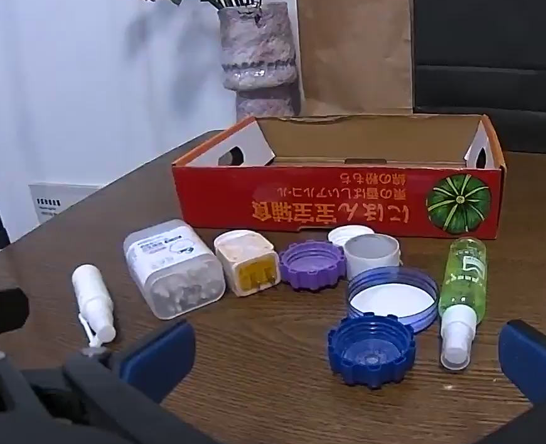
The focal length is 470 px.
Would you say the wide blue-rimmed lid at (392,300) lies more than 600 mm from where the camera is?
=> no
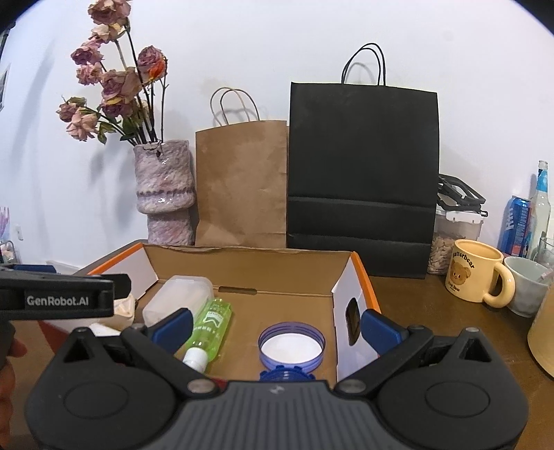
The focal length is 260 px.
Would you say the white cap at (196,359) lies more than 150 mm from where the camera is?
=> yes
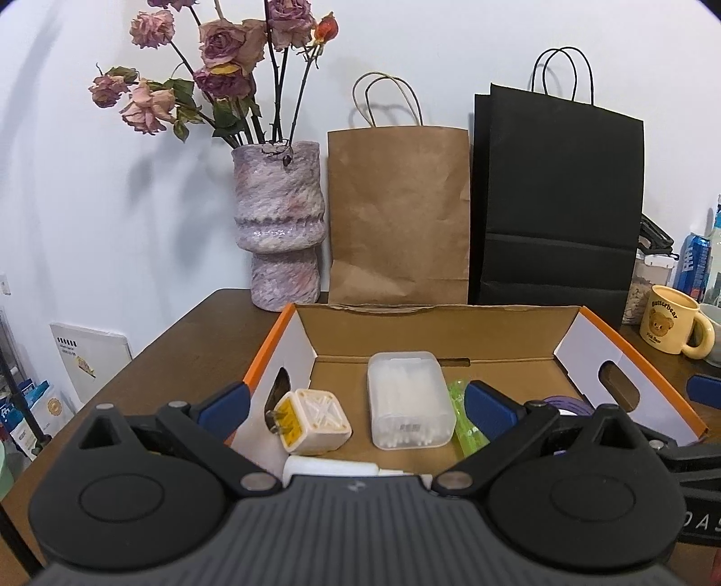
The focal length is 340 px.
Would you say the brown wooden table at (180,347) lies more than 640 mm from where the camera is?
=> no
